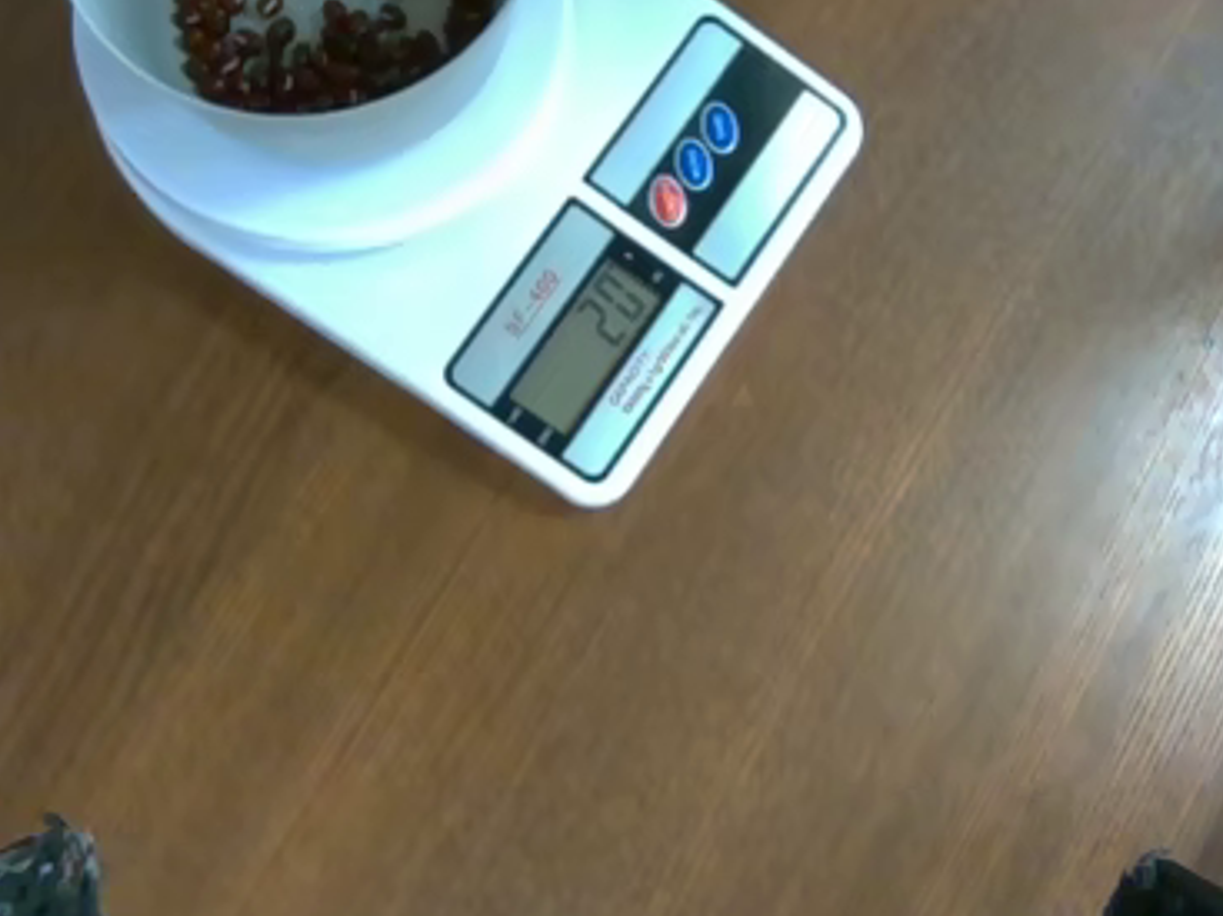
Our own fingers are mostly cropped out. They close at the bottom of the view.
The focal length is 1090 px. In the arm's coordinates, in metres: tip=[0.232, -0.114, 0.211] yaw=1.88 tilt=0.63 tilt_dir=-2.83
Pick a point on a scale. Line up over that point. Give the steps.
Scale: at (531, 244)
Where the gripper would land: (613, 781)
Gap right in the image: about -0.025 m
Gap up in the image: about 0.154 m
Image right, in the arm's axes = (cos(yaw), sin(yaw)) = (cos(1.88), sin(1.88)) = (-0.304, 0.953)
Image up, in the arm's axes = (-sin(yaw), cos(yaw)) = (-0.953, -0.304)
Move = gap right * image right + gap up * image up = -0.025 * (-0.304, 0.953) + 0.154 * (-0.953, -0.304) = (-0.139, -0.071) m
Target = tip + move = (0.232, -0.114) + (-0.139, -0.071) = (0.093, -0.185) m
Length of the move = sqrt((-0.139)^2 + (-0.071)^2) = 0.156 m
Lined up before the move (within 0.02 m)? 0.156 >= 0.02, so no
